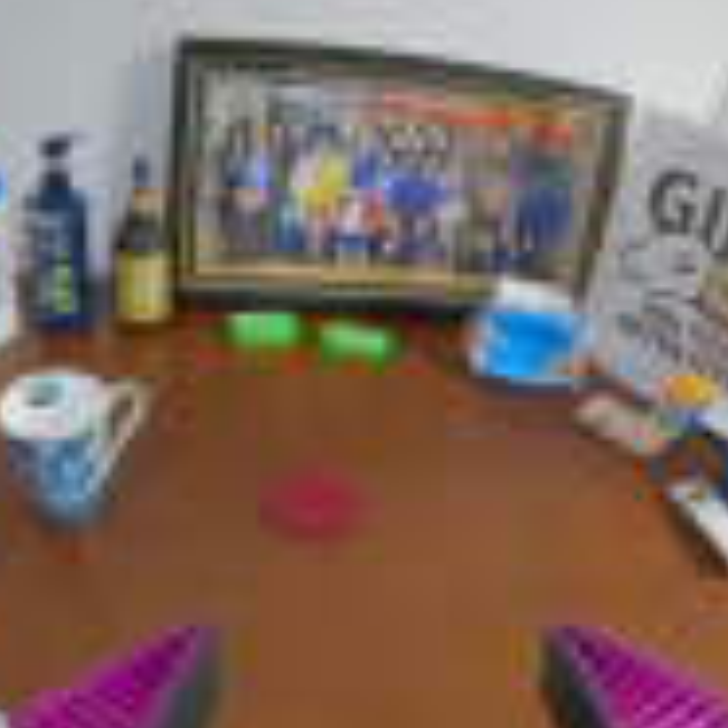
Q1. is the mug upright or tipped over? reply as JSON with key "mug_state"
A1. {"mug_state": "upright"}

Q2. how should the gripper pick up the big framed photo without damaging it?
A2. by the frame edge, gently

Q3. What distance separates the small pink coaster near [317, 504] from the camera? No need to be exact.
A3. 23 inches.

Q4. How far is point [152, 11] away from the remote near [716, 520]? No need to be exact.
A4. 34 inches.

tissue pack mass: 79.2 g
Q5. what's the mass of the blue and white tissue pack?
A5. 79.2 g

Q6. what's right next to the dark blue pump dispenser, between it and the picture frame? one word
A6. bottle

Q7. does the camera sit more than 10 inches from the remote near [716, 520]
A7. Yes.

